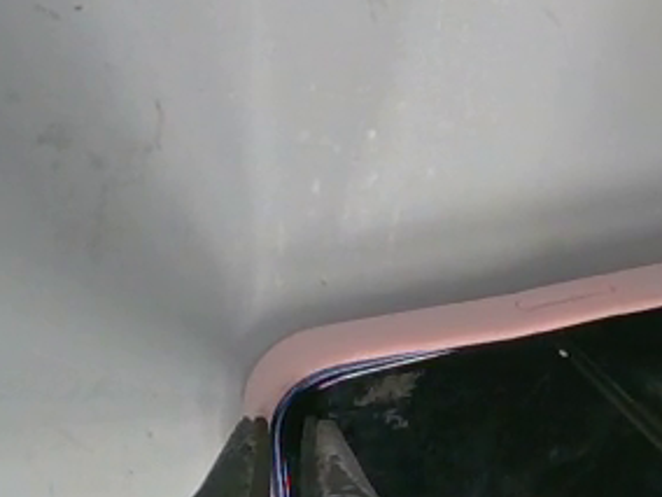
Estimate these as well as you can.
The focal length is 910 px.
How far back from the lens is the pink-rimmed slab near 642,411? 16.7 cm
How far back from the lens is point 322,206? 14.5 cm
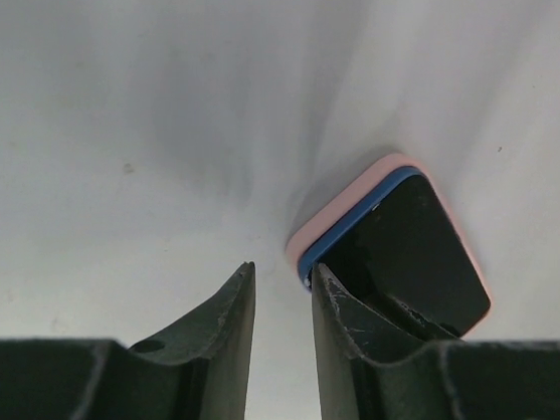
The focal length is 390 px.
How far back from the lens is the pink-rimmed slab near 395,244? 18.0 cm
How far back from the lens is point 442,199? 20.2 cm
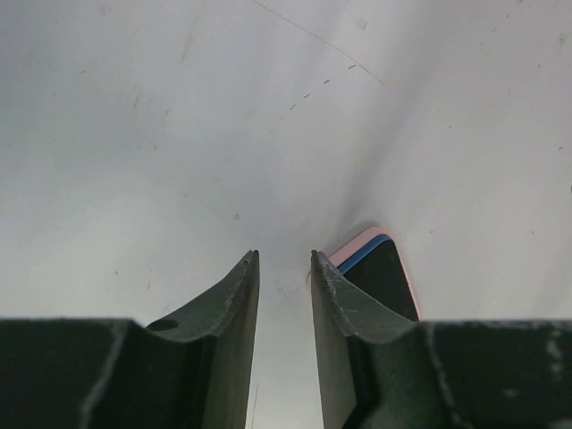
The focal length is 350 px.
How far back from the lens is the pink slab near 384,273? 26.5 cm
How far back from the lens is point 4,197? 15.3 cm
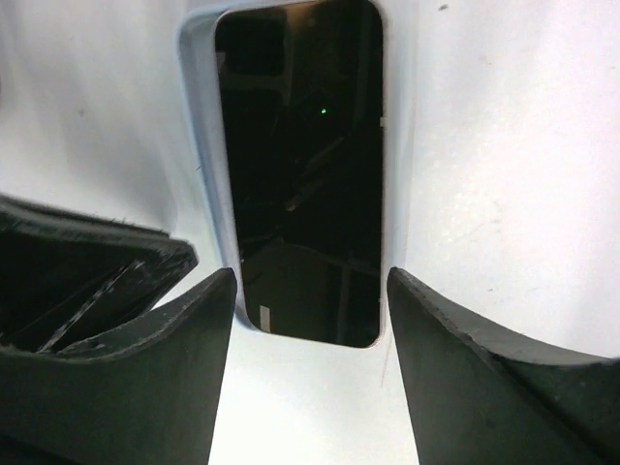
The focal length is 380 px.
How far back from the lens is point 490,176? 17.3 cm
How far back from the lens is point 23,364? 4.5 cm
